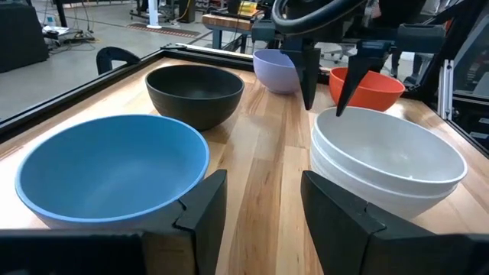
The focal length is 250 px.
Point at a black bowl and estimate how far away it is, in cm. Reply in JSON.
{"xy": [195, 92], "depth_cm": 44.0}
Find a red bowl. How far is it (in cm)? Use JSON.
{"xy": [380, 99], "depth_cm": 46.1}
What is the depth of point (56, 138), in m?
0.215
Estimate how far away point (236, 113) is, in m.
0.459
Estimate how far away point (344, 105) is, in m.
0.284
